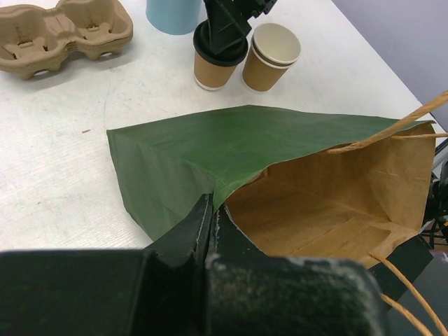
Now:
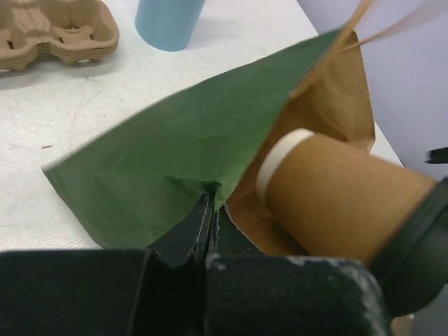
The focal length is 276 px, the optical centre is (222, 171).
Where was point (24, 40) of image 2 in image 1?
[56, 42]
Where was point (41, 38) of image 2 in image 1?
[69, 38]
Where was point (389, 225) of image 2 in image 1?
moved
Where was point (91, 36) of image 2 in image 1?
[109, 30]
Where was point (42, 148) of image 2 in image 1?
[82, 132]
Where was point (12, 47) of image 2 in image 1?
[47, 50]
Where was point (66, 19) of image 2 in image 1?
[87, 20]
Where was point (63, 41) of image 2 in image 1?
[87, 38]
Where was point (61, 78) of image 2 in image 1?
[89, 71]
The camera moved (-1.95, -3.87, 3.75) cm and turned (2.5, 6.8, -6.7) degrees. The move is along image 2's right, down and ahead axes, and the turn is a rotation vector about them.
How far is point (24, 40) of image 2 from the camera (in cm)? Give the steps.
Match in image 1: (56, 42)
Lens distortion: small
Corrected for the turn = (56, 42) rotated by (-2.5, -6.8, 6.7) degrees = (29, 25)
Shift in y = 25 - 40 = -15 px
Pixels from centre = 25 - 171 = -146 px
Depth = (focal length * move down - pixels from centre * move ahead) / shift = (276 * (-3.87) - (-146) * 3.75) / (-15) = (-1068.12 - (-547.5)) / (-15) = -520.62 / (-15) = 34.7 cm
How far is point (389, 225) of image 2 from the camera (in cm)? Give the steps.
Match in image 1: it moved, so can't triangulate
Depth ≈ 13.0 cm
